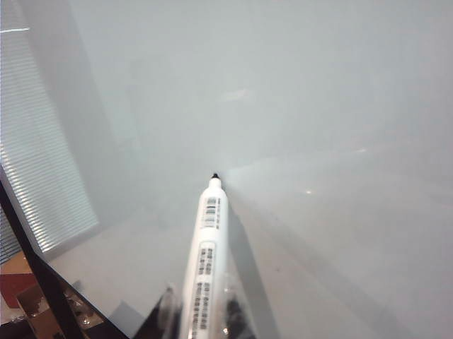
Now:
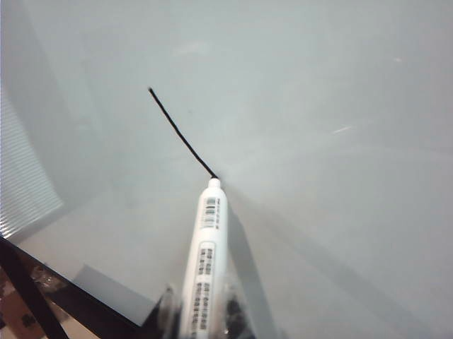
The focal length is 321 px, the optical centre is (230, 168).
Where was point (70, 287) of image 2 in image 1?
[106, 324]
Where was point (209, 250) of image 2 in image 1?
moved
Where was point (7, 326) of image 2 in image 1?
out of view
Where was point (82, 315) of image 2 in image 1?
out of view
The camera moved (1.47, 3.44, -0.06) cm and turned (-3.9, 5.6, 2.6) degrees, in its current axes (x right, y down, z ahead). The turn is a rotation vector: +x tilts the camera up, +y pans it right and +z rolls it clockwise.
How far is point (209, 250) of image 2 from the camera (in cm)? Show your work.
Same point in image 1: it moved, so can't triangulate
Depth by eye ≈ 11.8 cm
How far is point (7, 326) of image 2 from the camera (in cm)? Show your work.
Same point in image 1: out of view, so can't triangulate
Depth by eye ≈ 149.1 cm
